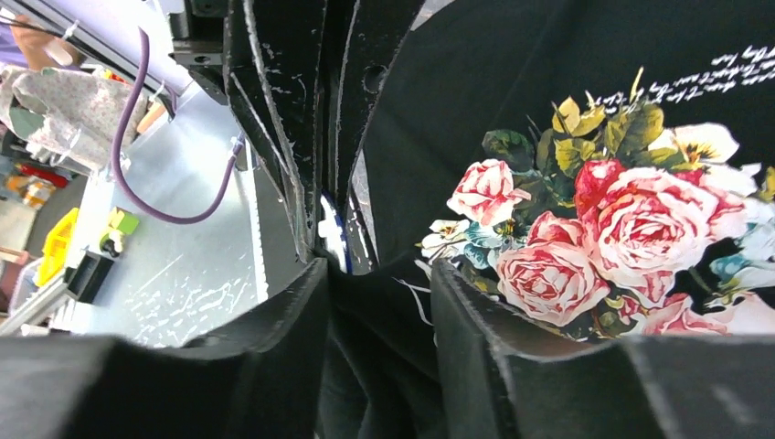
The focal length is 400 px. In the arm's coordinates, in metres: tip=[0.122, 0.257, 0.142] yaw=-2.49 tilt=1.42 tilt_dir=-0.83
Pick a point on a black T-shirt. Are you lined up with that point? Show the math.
Black T-shirt: at (604, 210)
Spot straight below the gripper: (495, 335)
Offset right in the picture ≈ 0.078 m
Offset up in the picture ≈ 0.066 m
Picture right, in the arm's axes = (cos(yaw), sin(yaw)) = (cos(-2.49), sin(-2.49)) = (-0.795, -0.606)
Picture up, in the arm's axes = (-sin(yaw), cos(yaw)) = (0.606, -0.795)
Move = offset right · picture right + offset up · picture up = 0.078 · (-0.795, -0.606) + 0.066 · (0.606, -0.795) = (-0.022, -0.100) m
Goal = tip + move = (0.122, 0.257) + (-0.022, -0.100) = (0.100, 0.157) m
Length of the move = √((-0.022)² + (-0.100)²) = 0.102 m
Lined up (within 0.02 m)? 0.102 ≥ 0.02, so no
